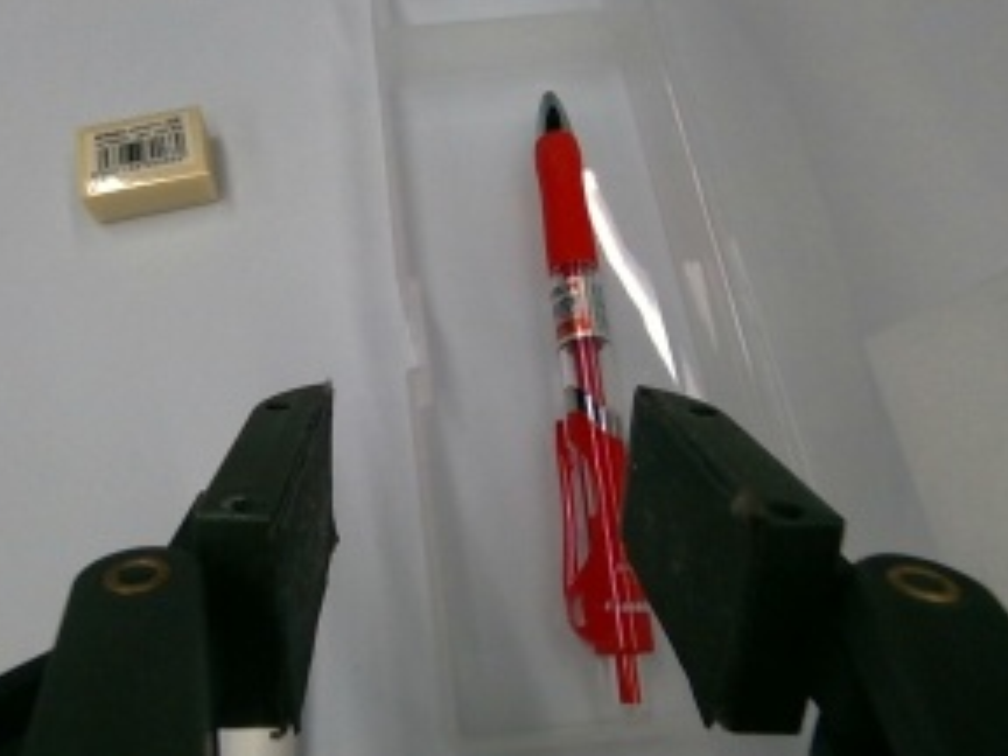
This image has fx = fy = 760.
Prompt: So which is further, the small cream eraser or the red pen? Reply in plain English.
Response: The small cream eraser is farther.

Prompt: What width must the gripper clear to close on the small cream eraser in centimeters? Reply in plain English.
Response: 2.3 cm

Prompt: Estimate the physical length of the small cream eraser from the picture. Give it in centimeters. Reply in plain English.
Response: It comes to about 3.3 cm.

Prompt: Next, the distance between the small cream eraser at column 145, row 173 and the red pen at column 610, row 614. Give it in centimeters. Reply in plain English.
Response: It comes to 14.9 cm.

